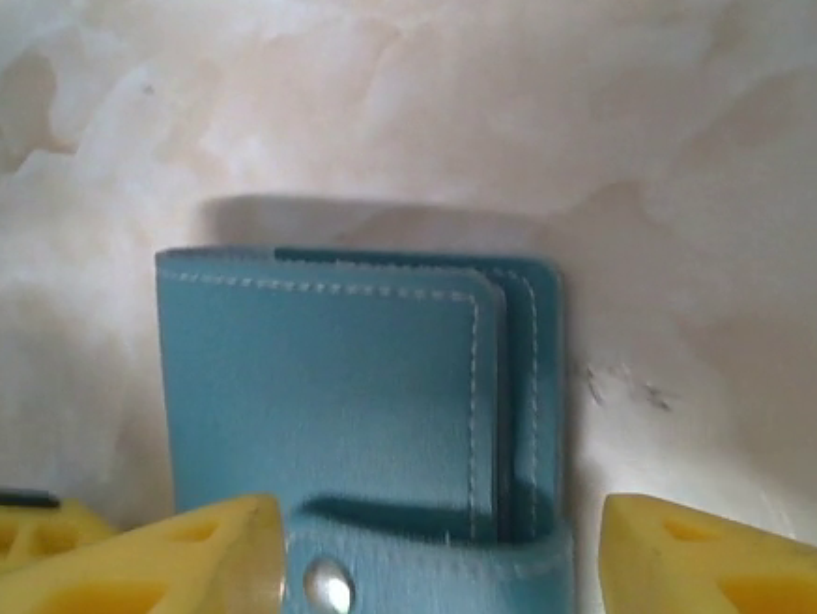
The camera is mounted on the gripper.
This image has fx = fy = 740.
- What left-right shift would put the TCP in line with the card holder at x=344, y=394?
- left by 14 mm
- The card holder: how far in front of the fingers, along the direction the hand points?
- 18 mm
